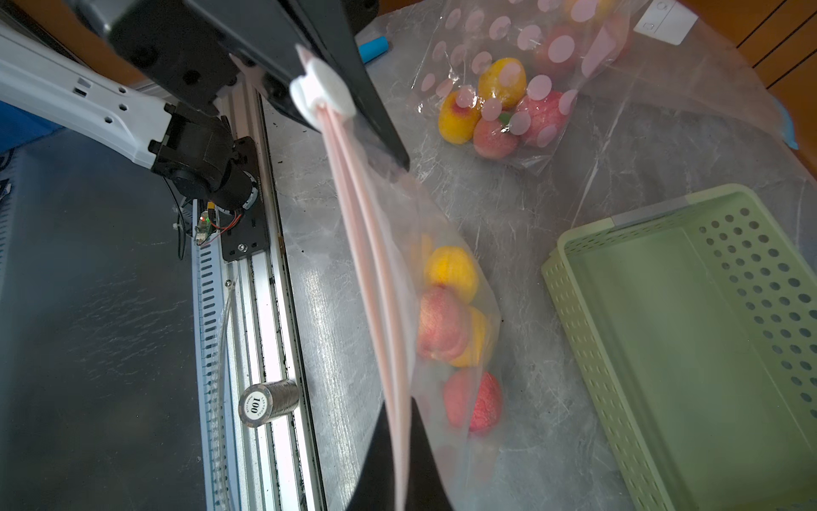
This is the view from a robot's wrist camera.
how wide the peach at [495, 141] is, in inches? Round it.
around 2 inches
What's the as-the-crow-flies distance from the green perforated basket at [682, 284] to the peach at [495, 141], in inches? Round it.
around 11 inches
